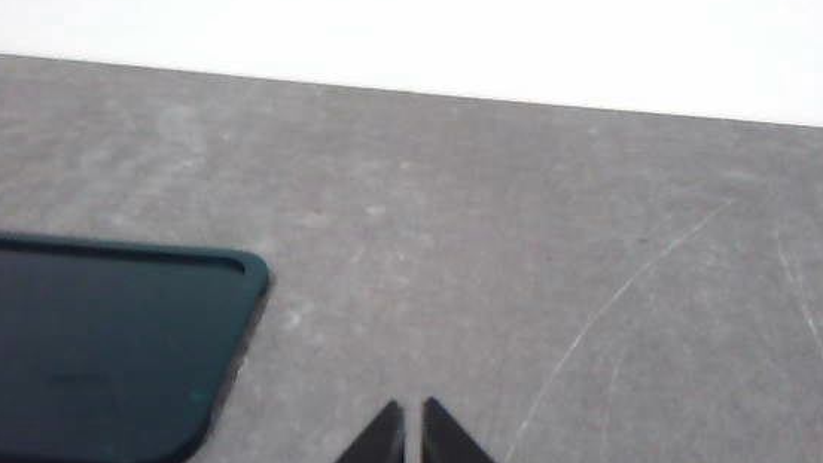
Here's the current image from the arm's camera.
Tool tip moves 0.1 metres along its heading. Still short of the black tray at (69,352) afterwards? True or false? True
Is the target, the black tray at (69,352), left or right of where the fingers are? To bring the tool in line with the black tray at (69,352), nudge it left.
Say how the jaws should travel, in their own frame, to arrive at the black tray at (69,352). In the gripper's own frame, the offset from the fingertips to the black tray at (69,352) is 0.160 metres left, 0.082 metres down and 0.177 metres forward.
